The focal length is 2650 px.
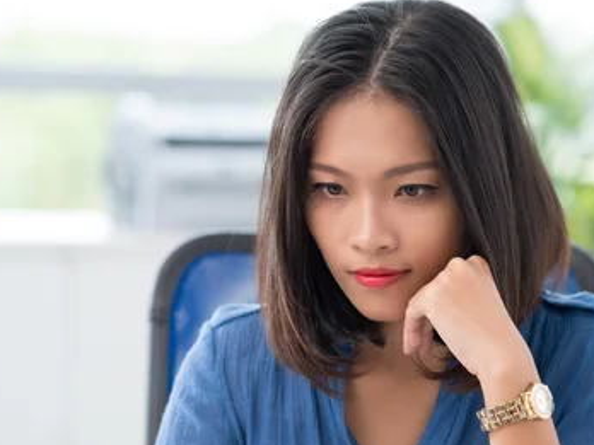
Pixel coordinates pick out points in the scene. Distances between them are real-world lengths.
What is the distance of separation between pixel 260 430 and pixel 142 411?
12.1ft

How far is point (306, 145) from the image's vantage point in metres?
2.57

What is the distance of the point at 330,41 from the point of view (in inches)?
103

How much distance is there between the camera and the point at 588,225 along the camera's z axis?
6.94 metres

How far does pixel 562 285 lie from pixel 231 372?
1.38 ft

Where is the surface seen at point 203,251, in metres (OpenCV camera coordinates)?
(-0.11, 0.03, 3.19)

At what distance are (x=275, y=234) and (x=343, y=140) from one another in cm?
17

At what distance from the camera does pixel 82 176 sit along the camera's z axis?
7.25m

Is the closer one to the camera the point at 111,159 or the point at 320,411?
the point at 320,411

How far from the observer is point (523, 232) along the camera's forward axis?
2625 mm

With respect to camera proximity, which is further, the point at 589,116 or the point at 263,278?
the point at 589,116

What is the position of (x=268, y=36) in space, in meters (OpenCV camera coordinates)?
(-0.08, -0.52, 7.35)

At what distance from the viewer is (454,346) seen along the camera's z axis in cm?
244

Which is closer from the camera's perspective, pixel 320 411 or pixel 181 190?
pixel 320 411

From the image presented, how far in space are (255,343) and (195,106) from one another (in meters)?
4.48

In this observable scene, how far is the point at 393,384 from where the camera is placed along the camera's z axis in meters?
2.75

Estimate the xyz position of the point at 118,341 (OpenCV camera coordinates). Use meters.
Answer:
(-0.43, 0.29, 6.34)

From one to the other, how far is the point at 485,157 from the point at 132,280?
3883 mm

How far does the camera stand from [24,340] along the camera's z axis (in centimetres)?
627

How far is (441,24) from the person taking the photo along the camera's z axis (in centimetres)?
255

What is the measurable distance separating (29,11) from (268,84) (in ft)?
2.33
